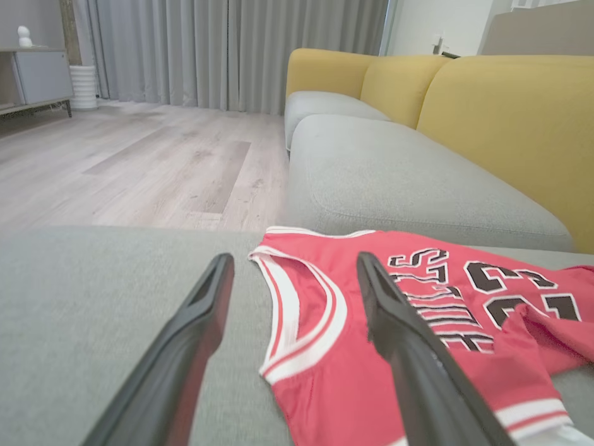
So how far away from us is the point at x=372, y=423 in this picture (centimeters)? Around 17.0 centimeters
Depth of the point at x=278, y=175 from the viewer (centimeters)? Around 169.4 centimeters
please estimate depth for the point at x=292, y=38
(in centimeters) Around 315.6 centimeters
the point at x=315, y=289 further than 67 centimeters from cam No
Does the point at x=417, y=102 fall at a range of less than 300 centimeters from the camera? Yes
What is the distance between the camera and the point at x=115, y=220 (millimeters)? Around 1083 millimeters
